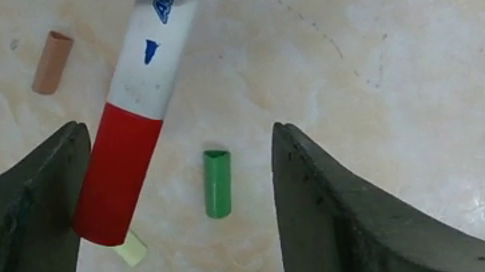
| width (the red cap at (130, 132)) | 1 cm. |
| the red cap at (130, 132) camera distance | 12 cm. |
